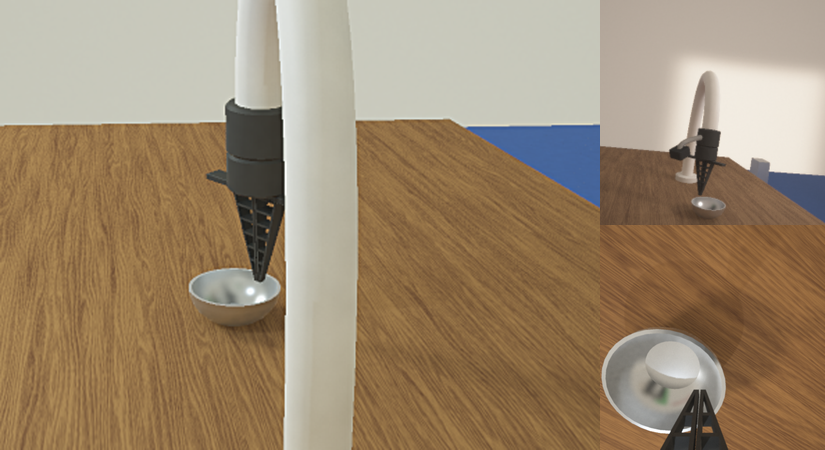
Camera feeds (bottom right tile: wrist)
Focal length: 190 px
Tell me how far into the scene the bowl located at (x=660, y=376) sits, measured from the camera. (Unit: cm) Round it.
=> 18cm
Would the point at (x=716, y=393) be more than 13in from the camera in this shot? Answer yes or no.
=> No
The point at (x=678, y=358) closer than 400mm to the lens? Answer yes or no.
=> Yes
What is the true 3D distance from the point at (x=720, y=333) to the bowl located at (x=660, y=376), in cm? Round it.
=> 7cm
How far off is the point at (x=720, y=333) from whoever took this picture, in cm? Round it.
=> 17cm
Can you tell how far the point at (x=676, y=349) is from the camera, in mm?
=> 173mm
